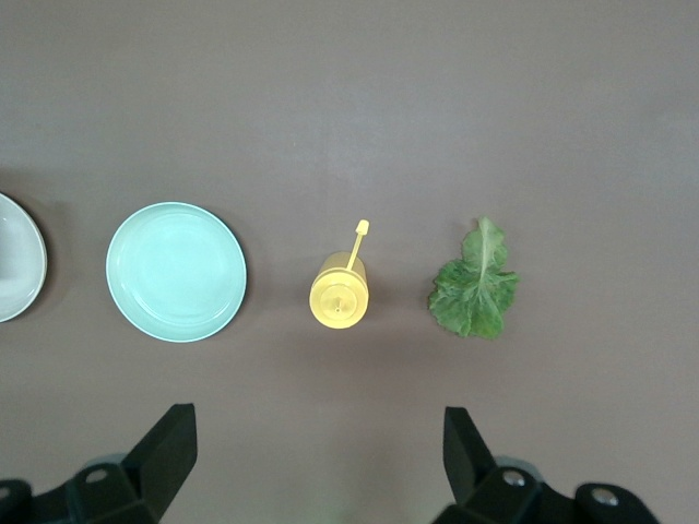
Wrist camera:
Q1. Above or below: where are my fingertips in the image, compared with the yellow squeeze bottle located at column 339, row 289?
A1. Below.

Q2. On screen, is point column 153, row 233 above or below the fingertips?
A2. Above.

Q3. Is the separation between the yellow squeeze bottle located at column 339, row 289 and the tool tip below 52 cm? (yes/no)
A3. Yes.

